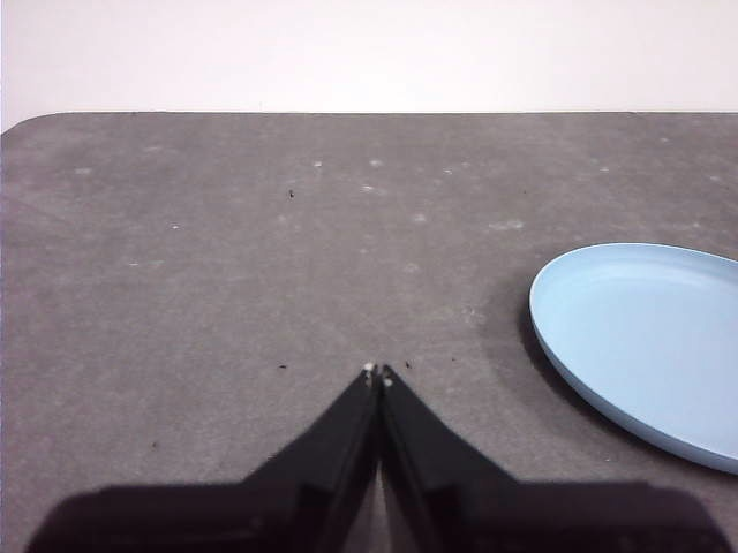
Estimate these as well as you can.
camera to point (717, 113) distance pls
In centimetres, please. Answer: 82.9 centimetres.
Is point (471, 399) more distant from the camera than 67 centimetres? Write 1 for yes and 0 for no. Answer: 0
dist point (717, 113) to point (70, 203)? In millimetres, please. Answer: 907 millimetres.
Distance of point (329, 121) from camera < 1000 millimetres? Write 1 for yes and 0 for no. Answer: 1
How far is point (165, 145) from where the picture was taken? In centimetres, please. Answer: 60.6 centimetres.
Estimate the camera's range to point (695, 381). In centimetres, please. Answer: 30.2 centimetres.
